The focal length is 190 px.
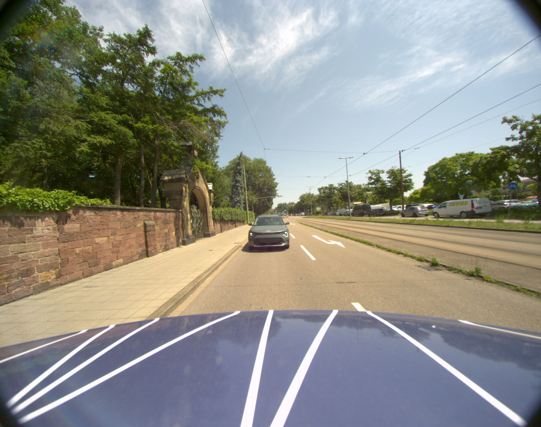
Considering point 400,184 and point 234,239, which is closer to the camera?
point 234,239

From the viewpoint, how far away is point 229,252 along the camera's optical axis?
27.2 feet

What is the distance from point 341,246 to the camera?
374 inches

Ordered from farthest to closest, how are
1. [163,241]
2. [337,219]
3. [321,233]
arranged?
[337,219]
[321,233]
[163,241]

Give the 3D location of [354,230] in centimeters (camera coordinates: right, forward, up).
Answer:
(696, 1598, -125)

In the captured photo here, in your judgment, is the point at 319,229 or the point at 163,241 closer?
the point at 163,241

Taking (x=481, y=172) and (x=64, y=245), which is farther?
(x=481, y=172)

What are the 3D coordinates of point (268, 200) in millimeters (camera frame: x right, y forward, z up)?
(-920, 53074, 4114)

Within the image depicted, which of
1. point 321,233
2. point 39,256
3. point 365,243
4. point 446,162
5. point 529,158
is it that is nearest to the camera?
point 39,256

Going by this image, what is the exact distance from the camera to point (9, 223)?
3624mm

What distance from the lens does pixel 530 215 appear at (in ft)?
50.4

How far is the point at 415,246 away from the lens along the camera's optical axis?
27.0 feet

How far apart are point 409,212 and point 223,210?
25.8 metres

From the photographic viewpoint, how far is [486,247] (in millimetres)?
7084

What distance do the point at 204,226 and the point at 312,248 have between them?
28.3ft

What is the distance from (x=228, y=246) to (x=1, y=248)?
7557 millimetres

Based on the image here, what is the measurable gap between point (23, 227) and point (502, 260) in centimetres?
1184

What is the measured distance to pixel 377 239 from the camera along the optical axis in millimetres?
10928

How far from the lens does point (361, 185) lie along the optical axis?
4586 cm

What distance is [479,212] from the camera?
18.1 meters

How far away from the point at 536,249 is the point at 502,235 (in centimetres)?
324

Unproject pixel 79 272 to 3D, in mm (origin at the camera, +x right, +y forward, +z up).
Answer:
(-4880, 4827, -1449)

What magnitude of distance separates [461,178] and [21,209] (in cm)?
6944
